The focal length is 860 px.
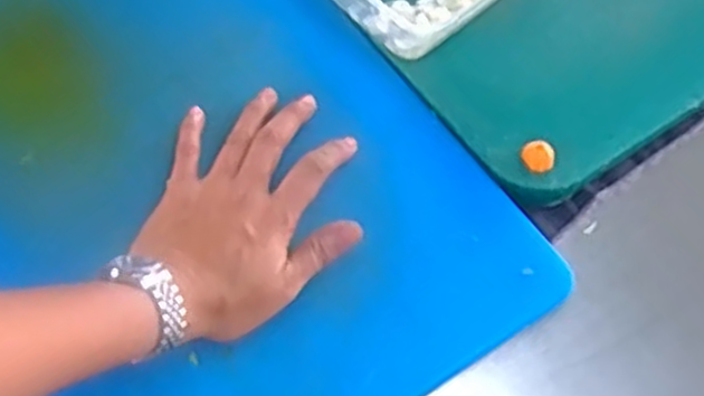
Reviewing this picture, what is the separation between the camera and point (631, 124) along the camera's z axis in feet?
1.826

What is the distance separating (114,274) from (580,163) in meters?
0.285

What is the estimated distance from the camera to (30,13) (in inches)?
21.23

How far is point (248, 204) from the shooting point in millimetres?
487

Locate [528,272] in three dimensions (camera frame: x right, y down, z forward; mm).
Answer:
(98, 43, 518)

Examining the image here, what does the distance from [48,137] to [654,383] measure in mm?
390

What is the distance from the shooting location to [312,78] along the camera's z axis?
55.9cm

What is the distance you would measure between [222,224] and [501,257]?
16.4 cm

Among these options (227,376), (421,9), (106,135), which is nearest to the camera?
(227,376)

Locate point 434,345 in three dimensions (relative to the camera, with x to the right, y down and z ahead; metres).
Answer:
(0.044, 0.083, 0.498)

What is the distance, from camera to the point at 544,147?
21.28 inches

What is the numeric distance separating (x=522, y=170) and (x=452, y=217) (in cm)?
5.0

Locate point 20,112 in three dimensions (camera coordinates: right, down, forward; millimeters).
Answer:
(-208, -54, 518)

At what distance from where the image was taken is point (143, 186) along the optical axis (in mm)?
517

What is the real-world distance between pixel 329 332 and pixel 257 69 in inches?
6.93

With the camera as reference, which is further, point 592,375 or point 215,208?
point 592,375

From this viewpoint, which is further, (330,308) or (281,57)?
(281,57)

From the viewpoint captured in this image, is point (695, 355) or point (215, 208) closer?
point (215, 208)

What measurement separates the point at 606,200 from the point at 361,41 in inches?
7.12

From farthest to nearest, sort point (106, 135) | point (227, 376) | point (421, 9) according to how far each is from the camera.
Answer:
point (421, 9) > point (106, 135) > point (227, 376)

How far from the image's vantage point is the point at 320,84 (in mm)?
557

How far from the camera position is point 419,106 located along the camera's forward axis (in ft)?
1.815

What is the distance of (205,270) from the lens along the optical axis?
0.461 meters
